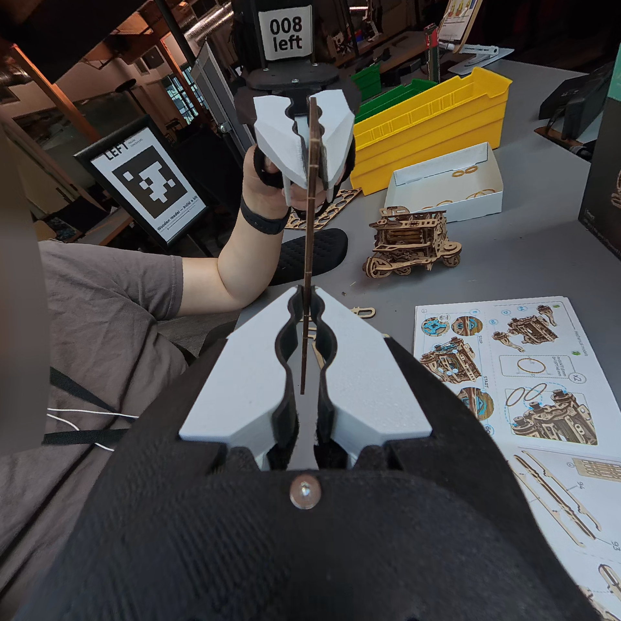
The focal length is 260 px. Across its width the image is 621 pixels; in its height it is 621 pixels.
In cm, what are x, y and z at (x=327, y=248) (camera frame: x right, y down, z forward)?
(3.1, -11.6, 48.6)

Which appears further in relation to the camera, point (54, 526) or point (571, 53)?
point (571, 53)

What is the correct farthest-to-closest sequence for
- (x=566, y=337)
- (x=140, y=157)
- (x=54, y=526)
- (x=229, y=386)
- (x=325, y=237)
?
(x=140, y=157) > (x=325, y=237) > (x=54, y=526) > (x=566, y=337) > (x=229, y=386)

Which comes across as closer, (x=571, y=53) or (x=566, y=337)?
(x=566, y=337)

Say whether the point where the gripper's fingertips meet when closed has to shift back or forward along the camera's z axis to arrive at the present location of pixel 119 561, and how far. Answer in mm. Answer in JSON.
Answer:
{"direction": "back", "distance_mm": 111}

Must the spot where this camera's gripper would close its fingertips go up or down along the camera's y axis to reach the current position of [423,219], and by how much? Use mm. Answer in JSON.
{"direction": "up", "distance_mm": 103}

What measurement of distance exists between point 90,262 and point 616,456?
58.5 centimetres

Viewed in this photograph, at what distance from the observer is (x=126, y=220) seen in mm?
2047

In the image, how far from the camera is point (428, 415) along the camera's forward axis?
0.068 m

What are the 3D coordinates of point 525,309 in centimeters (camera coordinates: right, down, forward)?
(22.4, -0.1, 27.1)

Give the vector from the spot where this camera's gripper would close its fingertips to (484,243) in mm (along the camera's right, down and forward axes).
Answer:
(241, -79, 206)

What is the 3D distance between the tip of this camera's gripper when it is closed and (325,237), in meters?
0.384

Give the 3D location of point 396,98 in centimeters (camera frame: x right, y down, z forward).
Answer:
(27.2, -67.6, 83.0)

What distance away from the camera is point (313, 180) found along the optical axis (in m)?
0.116

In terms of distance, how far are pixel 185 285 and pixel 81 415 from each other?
217 mm

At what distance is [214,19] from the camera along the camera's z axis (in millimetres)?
4722

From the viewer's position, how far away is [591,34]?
8.004 ft

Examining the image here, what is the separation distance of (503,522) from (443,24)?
1.559 meters

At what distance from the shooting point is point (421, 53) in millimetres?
1397

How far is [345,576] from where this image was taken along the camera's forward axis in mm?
41

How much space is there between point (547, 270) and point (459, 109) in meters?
0.350

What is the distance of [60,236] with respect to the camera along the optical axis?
9.255 feet

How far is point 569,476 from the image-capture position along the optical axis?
0.583 feet

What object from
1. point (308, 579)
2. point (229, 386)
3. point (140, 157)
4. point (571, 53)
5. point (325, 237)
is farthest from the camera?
point (571, 53)

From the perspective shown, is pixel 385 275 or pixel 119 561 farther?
pixel 385 275

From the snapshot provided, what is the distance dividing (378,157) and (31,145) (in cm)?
667.3

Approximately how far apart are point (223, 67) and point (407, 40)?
1861 millimetres
